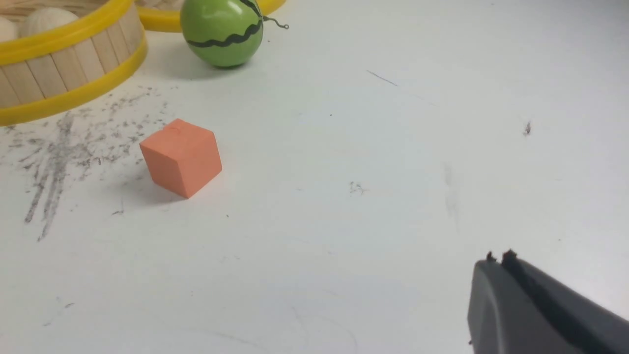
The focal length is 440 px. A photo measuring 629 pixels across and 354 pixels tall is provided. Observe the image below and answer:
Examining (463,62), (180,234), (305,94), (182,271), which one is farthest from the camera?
(463,62)

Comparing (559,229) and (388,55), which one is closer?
(559,229)

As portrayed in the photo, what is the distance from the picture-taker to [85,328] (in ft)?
0.780

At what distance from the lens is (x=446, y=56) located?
0.434 meters

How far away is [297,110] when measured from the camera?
378 millimetres

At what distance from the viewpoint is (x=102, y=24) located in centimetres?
38.6

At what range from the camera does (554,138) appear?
33.5 cm

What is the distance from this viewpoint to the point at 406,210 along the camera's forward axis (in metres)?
0.288

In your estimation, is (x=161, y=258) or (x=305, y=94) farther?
(x=305, y=94)

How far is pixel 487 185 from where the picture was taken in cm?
30.2

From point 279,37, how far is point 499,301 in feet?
1.447

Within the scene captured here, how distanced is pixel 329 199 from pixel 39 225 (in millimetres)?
192

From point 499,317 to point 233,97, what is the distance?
0.348 metres

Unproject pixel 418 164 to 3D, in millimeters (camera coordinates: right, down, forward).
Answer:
(68, -14, 320)

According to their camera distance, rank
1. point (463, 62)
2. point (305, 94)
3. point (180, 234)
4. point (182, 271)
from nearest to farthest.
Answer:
point (182, 271) < point (180, 234) < point (305, 94) < point (463, 62)

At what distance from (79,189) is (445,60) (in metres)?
0.333

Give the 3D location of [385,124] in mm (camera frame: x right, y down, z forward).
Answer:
(49, -49, 358)

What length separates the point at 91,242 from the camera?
28.1cm

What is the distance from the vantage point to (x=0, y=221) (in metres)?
0.298

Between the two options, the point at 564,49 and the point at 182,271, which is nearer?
the point at 182,271

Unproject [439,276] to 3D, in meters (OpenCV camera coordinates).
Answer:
(0.065, 0.051, 0.251)

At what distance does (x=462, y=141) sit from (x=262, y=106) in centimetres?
16.9

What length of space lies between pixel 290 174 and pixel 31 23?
0.872 ft
